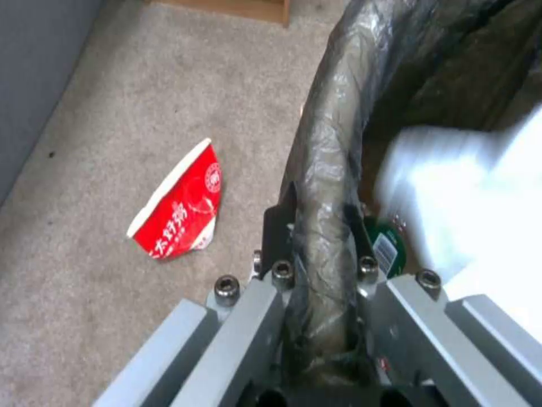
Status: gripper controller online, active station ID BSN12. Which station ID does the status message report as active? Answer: The active station ID is BSN12.
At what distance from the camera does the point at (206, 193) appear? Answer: 46 centimetres
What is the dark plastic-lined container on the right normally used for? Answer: Holding trash
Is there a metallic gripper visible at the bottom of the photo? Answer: Yes, grey metal gripper parts are visible along the bottom edge.
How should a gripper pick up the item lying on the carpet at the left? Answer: Grip it gently, since it is thin and could be squashed further.
